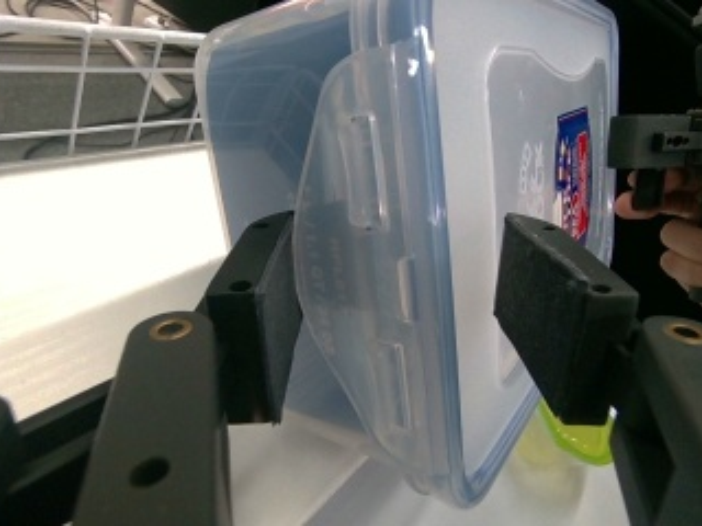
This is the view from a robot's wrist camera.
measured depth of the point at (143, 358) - 6.9 cm.
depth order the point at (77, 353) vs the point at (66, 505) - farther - The point at (77, 353).
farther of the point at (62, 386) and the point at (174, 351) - The point at (62, 386).
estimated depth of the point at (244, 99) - 13.7 cm.
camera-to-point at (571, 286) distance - 7.9 cm.
